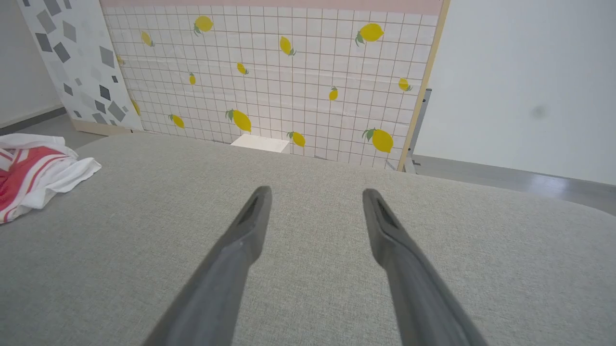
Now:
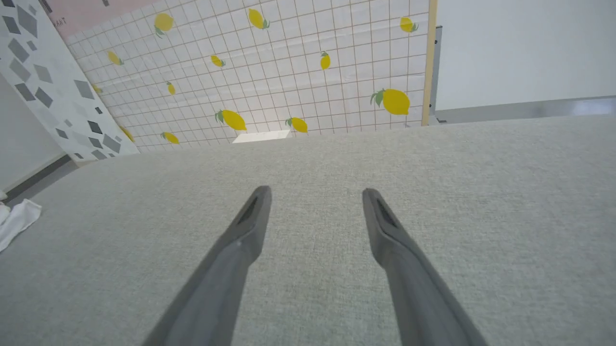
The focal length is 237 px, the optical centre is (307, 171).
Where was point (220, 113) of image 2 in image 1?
[231, 112]
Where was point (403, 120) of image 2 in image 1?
[385, 156]
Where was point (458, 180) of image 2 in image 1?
[405, 212]
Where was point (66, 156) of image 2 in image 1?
[61, 110]
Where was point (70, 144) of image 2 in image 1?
[73, 102]
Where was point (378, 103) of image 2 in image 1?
[368, 138]
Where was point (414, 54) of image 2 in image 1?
[404, 108]
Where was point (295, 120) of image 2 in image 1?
[296, 135]
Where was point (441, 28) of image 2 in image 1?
[430, 90]
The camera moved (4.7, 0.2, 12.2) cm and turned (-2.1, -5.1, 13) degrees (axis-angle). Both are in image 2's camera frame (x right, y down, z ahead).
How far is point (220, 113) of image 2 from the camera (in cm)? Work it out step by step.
Match in image 1: (231, 112)
Lens distortion: small
Without the rotation = (231, 112) rotated by (2.1, 5.1, -13) degrees = (241, 120)
Shift in x = 241 - 220 = 21 px
Pixels from centre = 241 - 307 = -66 px
Depth = (focal length · move right - pixels from centre · move ahead) / shift = (237 · 4.7 - (-66) · 12.2) / 21 = (1113.9 - (-805.2)) / 21 = 1919.1 / 21 = 91.4 cm
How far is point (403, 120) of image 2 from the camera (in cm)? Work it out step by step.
Match in image 1: (385, 156)
Lens distortion: small
Without the rotation = (385, 156) rotated by (2.1, 5.1, -13) degrees = (403, 126)
Shift in y = 126 - 120 = 6 px, too small to triangulate
Estimated depth ≈ 78.8 cm
